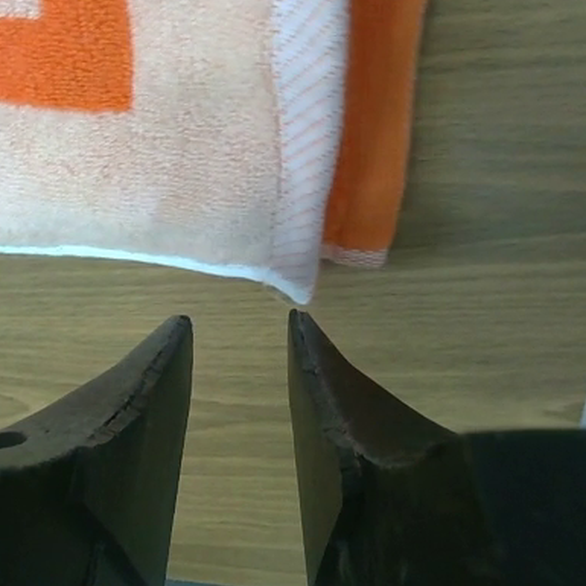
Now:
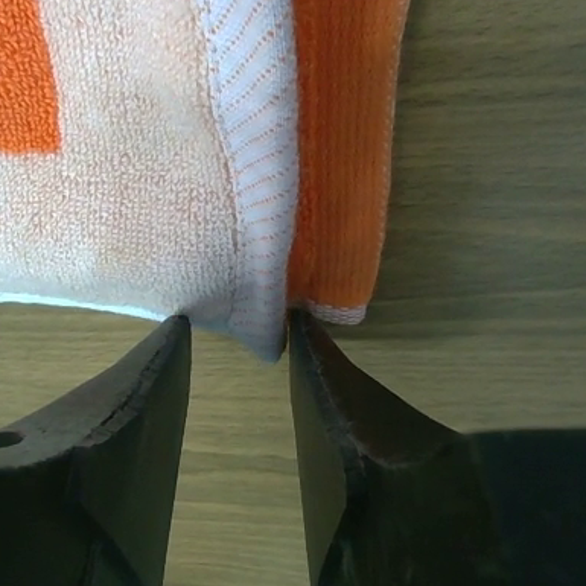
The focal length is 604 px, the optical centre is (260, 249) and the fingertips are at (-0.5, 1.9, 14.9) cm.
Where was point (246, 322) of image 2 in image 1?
[282, 267]
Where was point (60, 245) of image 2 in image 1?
[125, 194]
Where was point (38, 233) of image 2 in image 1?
[107, 183]
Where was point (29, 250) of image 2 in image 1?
[98, 198]
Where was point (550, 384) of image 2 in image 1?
[544, 325]
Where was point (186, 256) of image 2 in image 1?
[237, 201]
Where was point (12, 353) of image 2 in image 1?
[61, 310]
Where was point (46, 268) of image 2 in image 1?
[111, 215]
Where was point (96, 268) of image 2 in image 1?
[156, 214]
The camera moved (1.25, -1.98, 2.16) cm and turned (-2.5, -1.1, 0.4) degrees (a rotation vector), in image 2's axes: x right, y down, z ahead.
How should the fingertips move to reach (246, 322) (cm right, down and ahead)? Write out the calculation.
Match in image 1: (282, 267)
Lens distortion: small
With the camera's turn undone = (282, 267) rotated by (2.5, 1.1, -0.4) degrees = (294, 240)
Shift in y = 240 - 322 = -82 px
Pixels from centre = 240 - 249 = -9 px
Depth = (focal length · move down - pixels from centre · move ahead) / shift = (604 · (-1.98) - (-9) · 2.16) / (-82) = (-1195.92 - (-19.44)) / (-82) = -1176.48 / (-82) = 14.3 cm
Right of the camera = (x - centre x) · depth / focal length = (246 - 260) · 14.3 / 604 = -0.3 cm
Down from the camera = (y - centre y) · depth / focal length = (322 - 249) · 14.3 / 604 = 1.7 cm
Offset = (right, down, depth) - fingertips = (-0.3, 1.7, 14.3) - (-0.5, 1.9, 14.9) = (0.2, -0.2, -0.6) cm
Would closing now pinch that exact spot? yes
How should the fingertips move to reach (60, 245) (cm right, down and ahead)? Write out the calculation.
Match in image 1: (125, 194)
Lens distortion: small
With the camera's turn undone = (125, 194) rotated by (2.5, 1.1, -0.4) degrees = (136, 168)
Shift in y = 168 - 245 = -77 px
Pixels from centre = 168 - 249 = -81 px
Depth = (focal length · move down - pixels from centre · move ahead) / shift = (604 · (-1.98) - (-81) · 2.16) / (-77) = (-1195.92 - (-174.96)) / (-77) = -1020.96 / (-77) = 13.3 cm
Right of the camera = (x - centre x) · depth / focal length = (60 - 260) · 13.3 / 604 = -4.4 cm
Down from the camera = (y - centre y) · depth / focal length = (245 - 249) · 13.3 / 604 = -0.1 cm
Offset = (right, down, depth) - fingertips = (-4.4, -0.1, 13.3) - (-0.5, 1.9, 14.9) = (-3.9, -2.0, -1.6) cm
Would closing now pinch that exact spot? no
